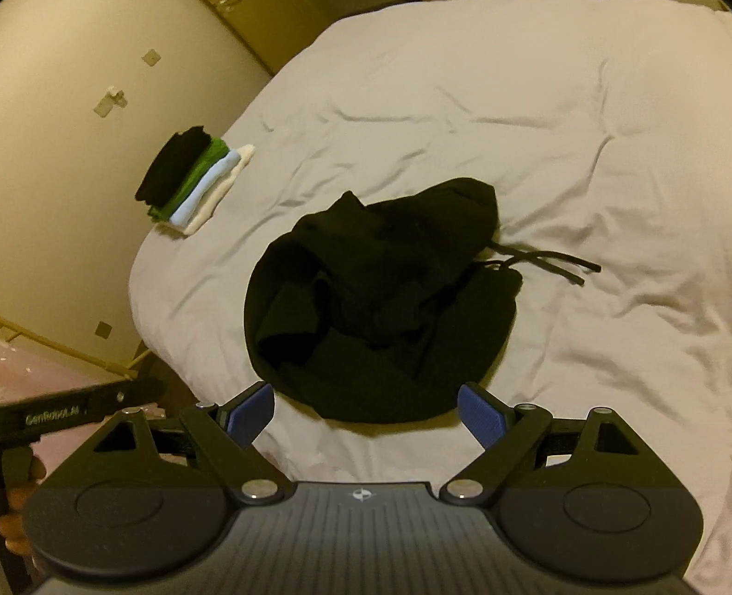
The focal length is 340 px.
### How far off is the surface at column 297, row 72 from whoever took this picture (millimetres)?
1039 mm.

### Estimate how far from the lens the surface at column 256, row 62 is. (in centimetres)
174.9 cm.

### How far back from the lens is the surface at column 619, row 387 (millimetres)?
296 mm.

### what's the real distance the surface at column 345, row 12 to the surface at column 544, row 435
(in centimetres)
287.3 cm.

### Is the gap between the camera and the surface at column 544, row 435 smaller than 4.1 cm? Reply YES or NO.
NO.

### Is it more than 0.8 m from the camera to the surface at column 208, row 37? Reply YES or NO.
YES.

